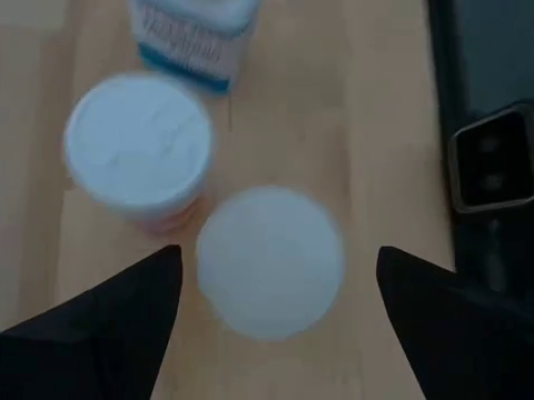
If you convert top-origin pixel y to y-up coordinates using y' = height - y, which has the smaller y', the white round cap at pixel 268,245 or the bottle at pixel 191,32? The white round cap.
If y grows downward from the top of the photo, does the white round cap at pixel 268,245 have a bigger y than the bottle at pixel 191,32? Yes.
